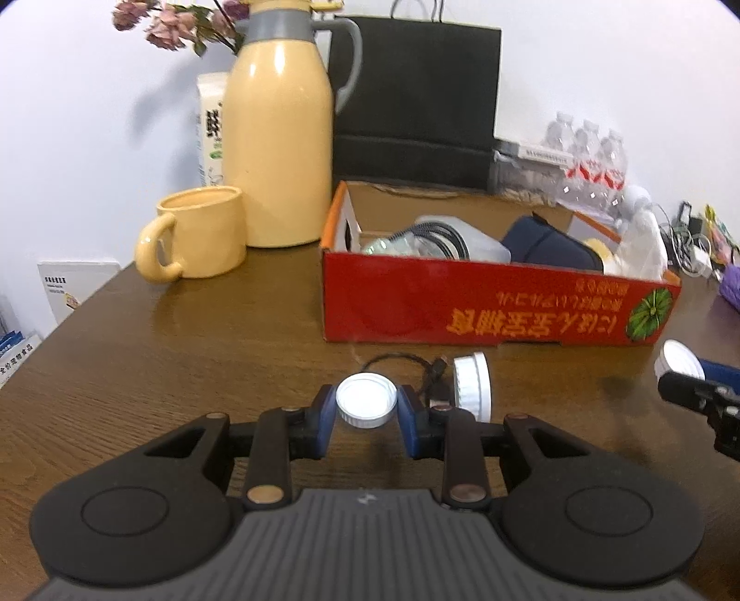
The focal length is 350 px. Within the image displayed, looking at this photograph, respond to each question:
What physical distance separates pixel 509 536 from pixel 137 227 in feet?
2.87

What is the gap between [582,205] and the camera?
52.5 centimetres

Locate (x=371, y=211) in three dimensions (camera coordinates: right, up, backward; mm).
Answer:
(5, 121, -422)

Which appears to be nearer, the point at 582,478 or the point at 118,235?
the point at 582,478

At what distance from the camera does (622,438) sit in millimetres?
169

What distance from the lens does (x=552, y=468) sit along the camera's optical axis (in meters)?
0.06

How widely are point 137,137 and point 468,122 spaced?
66.7cm

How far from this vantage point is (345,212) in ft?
1.12

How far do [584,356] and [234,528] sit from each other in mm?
280

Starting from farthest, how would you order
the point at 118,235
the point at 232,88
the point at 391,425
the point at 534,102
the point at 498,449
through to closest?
the point at 118,235 > the point at 534,102 > the point at 232,88 > the point at 391,425 > the point at 498,449

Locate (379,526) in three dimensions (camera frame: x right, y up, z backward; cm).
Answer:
(0.2, -3.8, -5.1)

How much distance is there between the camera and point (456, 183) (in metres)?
0.49

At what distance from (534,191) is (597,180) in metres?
0.18

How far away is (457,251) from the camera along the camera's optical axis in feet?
0.95

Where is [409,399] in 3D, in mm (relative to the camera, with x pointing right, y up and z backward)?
(15, -33, -124)

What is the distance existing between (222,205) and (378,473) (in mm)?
278

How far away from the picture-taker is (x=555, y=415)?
0.19 meters

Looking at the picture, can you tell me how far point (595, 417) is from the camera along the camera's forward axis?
7.38 inches

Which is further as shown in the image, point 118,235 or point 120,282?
point 118,235

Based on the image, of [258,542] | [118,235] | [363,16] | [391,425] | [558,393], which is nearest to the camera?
[258,542]

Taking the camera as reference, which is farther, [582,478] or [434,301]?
[434,301]

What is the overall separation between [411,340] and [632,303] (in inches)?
7.68

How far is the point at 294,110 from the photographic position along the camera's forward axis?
327 millimetres
